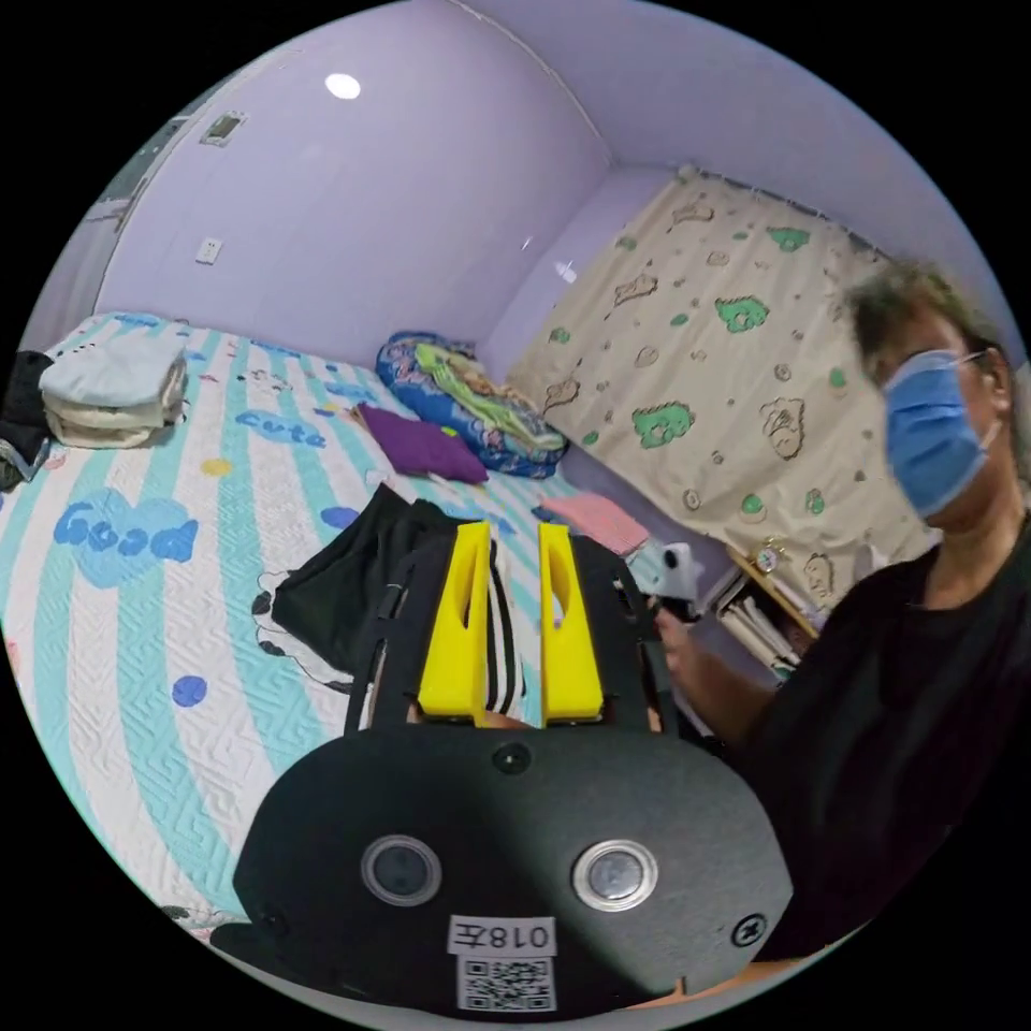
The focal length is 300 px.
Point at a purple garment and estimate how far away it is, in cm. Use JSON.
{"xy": [414, 449], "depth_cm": 89.0}
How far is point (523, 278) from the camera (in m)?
1.881
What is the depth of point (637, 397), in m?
1.402
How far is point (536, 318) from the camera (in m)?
1.850
